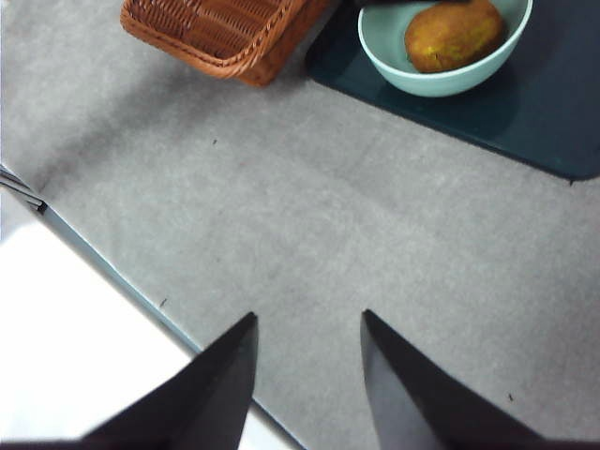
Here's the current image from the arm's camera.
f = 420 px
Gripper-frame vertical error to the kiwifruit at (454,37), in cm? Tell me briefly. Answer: Move the gripper 8.7 cm up.
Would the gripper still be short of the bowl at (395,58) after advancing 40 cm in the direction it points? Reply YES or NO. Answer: NO.
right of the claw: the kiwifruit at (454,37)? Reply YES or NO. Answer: YES.
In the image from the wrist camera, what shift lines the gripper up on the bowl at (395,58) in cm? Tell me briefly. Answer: Jog 7.1 cm right and 7.3 cm up.
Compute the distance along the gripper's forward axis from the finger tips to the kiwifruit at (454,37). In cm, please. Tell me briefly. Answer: About 22.8 cm, forward only.
